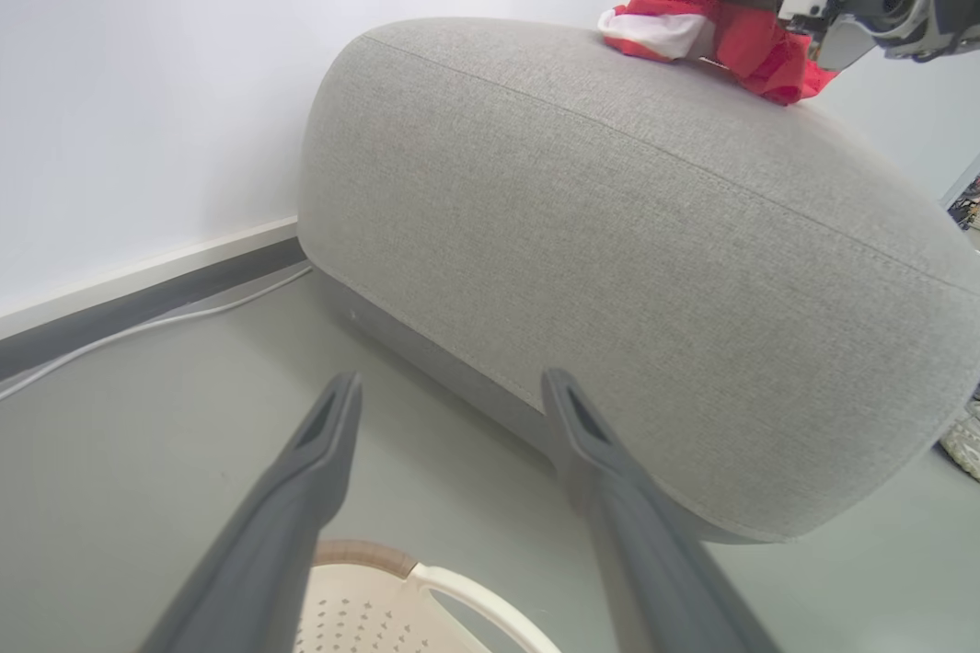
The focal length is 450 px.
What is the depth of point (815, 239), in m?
0.26
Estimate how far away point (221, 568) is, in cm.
6.0
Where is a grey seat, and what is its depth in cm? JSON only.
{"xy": [652, 231], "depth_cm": 28.5}
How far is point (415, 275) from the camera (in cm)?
39.9
